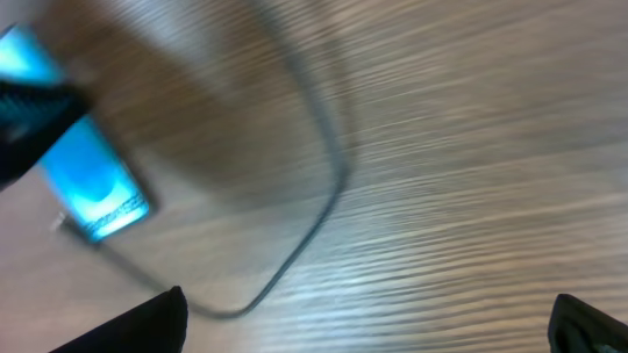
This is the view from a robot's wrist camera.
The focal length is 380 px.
(1) Sideways adjustment for the phone in centimeters?
Solution: left: 19.9
(2) What distance separates the phone from the camera in centimeters? Leave out the unit.
Solution: 27.5
